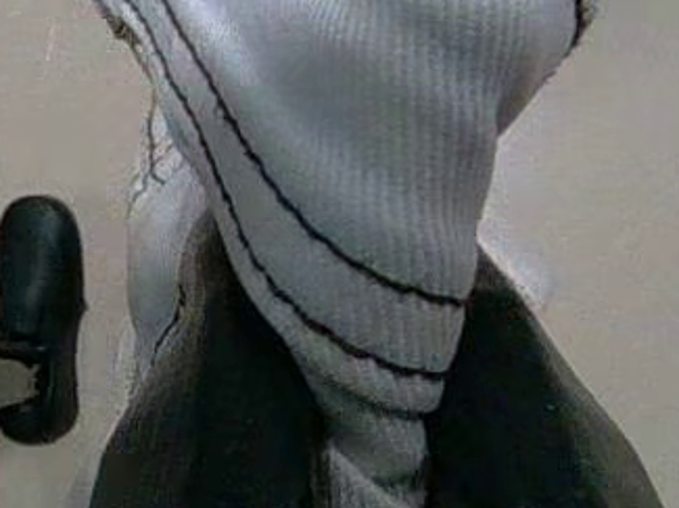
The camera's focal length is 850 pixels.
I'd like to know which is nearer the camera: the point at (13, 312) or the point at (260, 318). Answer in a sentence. The nearer one is the point at (260, 318).
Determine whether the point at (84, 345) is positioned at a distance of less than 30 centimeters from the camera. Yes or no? No
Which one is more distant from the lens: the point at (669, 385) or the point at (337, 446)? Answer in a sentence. The point at (669, 385), it's more distant.
